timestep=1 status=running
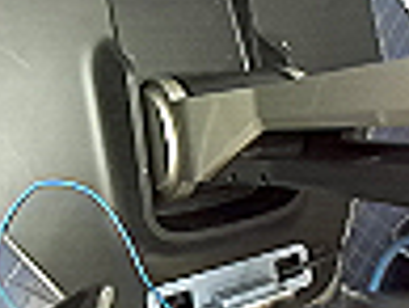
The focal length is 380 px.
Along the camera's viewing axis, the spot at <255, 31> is 51 cm out.
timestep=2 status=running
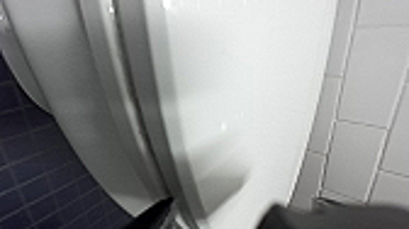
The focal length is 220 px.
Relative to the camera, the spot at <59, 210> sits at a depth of 53 cm.
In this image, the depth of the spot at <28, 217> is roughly 48 cm.
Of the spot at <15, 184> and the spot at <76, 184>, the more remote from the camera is the spot at <76, 184>.
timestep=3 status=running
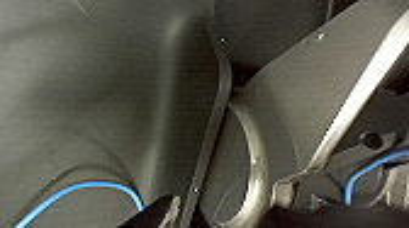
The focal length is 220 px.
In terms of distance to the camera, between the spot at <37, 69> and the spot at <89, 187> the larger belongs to the spot at <89, 187>.
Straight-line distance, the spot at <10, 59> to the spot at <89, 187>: 11 cm.
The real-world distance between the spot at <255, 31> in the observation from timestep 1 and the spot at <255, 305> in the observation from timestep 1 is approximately 34 cm.
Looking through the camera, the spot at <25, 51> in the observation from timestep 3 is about 14 cm away.
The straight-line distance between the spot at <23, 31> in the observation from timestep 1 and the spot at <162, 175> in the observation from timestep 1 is 21 cm.
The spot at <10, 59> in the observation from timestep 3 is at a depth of 14 cm.
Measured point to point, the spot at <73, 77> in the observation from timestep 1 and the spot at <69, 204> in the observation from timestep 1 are 13 cm apart.
